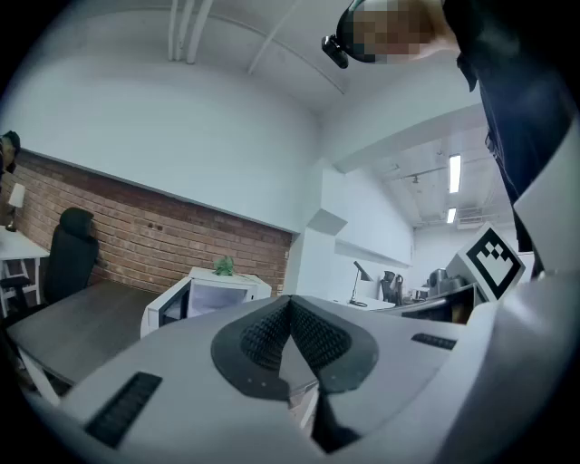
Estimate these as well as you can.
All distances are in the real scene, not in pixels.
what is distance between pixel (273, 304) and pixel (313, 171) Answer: 132.5 cm
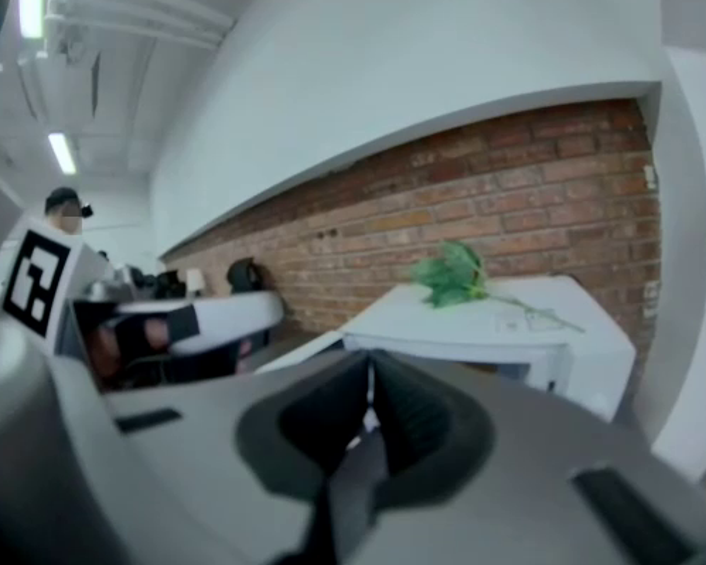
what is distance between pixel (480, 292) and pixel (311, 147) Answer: 63.0 cm
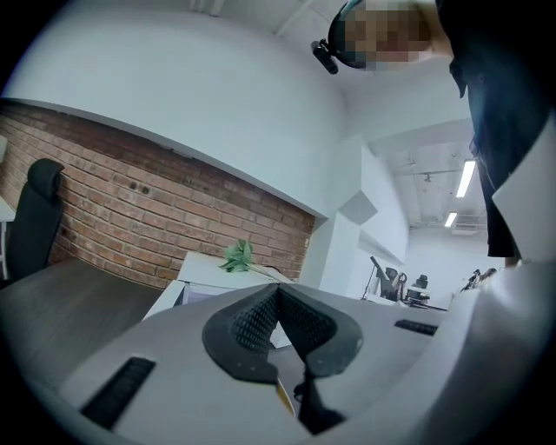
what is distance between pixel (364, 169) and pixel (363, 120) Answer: 67.3 cm
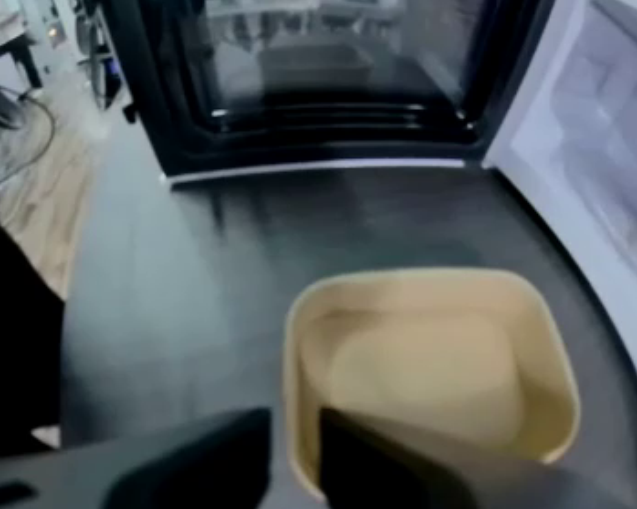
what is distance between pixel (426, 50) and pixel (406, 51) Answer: 1.8 cm
